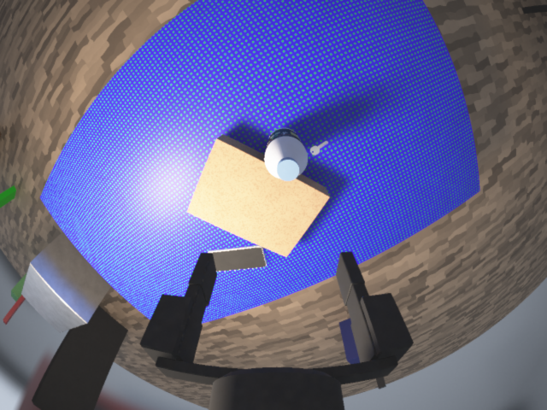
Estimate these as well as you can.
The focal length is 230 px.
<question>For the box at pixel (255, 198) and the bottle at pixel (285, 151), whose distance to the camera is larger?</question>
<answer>box</answer>
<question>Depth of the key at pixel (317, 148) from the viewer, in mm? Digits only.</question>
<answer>463</answer>
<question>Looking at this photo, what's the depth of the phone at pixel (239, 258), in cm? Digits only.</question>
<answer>59.4</answer>
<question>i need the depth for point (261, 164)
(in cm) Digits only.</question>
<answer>42.9</answer>
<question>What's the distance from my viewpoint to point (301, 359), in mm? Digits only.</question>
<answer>2052</answer>
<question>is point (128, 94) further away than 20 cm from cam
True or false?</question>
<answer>true</answer>
